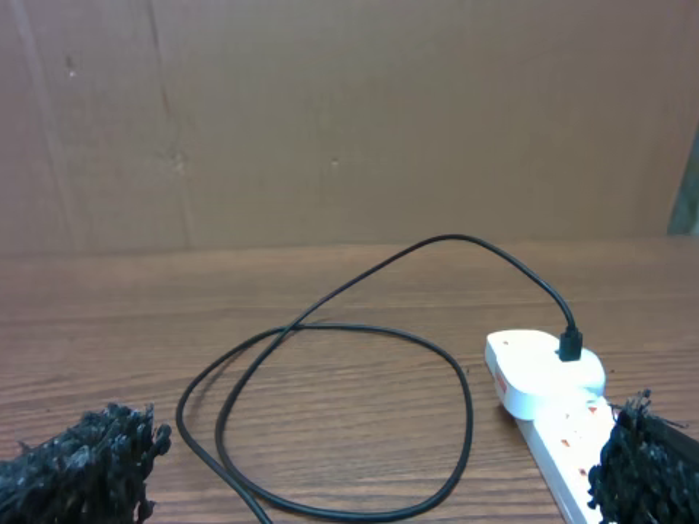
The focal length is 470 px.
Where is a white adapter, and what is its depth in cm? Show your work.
Pixel: (551, 390)
Opposite edges: (525, 439), (601, 397)
Size in the image = √((601 − 525)² + (439 − 397)²) = 87 px
Physical size ≈ 5.8 cm
Depth = focal length × physical size ÷ size in the image = 470 × 5.8 ÷ 87 = 31.3 cm
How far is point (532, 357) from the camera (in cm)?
32.6
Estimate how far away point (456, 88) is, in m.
0.571
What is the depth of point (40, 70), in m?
0.521
